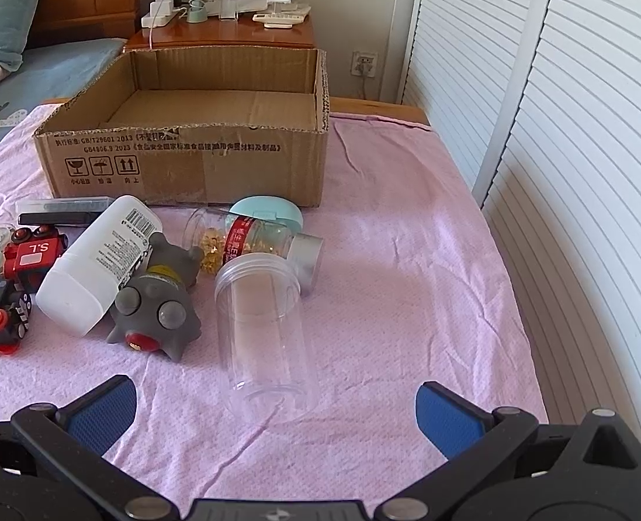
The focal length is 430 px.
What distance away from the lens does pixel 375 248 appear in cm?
35.0

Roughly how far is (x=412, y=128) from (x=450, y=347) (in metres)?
0.322

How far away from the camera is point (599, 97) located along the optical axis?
1.400ft

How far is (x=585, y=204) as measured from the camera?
0.474 meters

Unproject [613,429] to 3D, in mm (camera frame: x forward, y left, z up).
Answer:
(73, -65, -35)

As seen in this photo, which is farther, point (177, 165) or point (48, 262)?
point (177, 165)

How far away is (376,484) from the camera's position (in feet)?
0.695

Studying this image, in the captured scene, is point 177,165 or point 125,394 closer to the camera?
point 125,394

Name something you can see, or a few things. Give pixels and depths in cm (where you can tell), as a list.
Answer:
- nightstand (227, 29): 100.5 cm
- grey spiky toy (155, 309): 24.2 cm
- open cardboard box (186, 166): 33.6 cm
- clear jar (266, 334)
- capsule bottle (260, 242): 28.1 cm
- white bottle (99, 264): 23.2 cm

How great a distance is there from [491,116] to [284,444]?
0.773m

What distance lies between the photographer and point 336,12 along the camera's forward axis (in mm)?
1243

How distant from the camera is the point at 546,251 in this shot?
0.564m

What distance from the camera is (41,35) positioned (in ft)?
3.178

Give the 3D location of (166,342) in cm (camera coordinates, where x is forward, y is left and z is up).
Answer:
(24.5, 9.1, -4.9)

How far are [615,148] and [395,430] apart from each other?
415mm

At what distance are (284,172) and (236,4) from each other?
0.994 metres

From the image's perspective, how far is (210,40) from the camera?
0.930 metres
